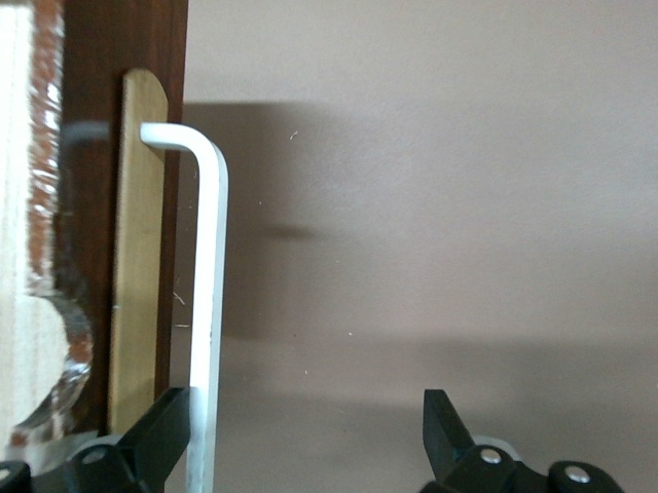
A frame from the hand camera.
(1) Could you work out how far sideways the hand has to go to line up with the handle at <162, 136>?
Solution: Left 2.1 inches
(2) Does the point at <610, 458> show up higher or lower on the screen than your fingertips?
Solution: Lower
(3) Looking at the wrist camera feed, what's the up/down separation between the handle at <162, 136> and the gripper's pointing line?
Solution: Up 4.2 inches
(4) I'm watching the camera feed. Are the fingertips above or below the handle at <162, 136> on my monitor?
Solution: Below
